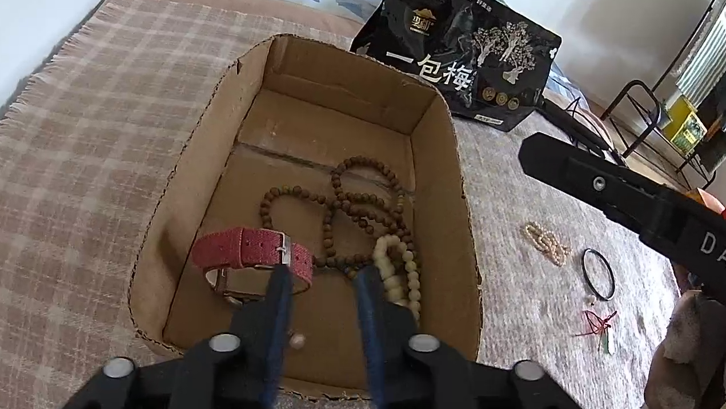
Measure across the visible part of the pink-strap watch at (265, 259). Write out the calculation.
Actual span ≈ 5.7 cm
Edge pixels: (201, 269), (310, 253)
Apparent span = √((310 - 201)² + (269 - 253)²) = 110 px
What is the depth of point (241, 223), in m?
0.235
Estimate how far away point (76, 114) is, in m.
0.246
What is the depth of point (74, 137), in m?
0.233
